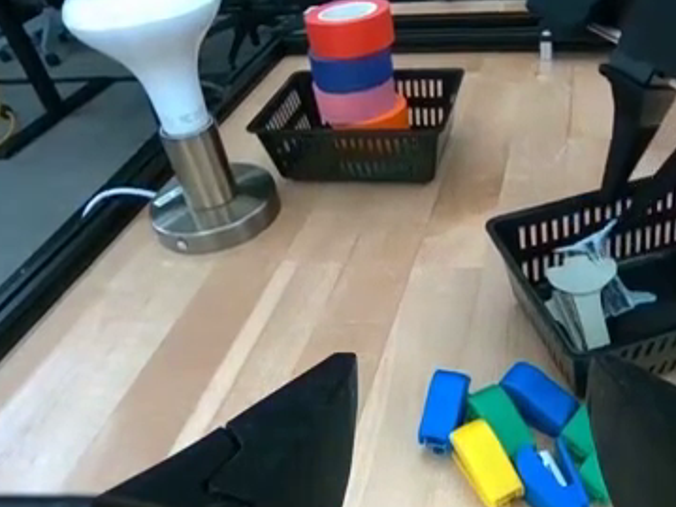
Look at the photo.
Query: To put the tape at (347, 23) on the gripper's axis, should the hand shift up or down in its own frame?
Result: Up.
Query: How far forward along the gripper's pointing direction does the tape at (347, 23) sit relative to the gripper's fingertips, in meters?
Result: 0.366 meters.
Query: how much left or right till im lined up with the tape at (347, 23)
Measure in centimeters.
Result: Left by 5.8 centimeters.
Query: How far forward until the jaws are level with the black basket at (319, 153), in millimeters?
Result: 391 millimeters.
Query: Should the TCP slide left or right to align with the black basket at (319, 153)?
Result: Left.
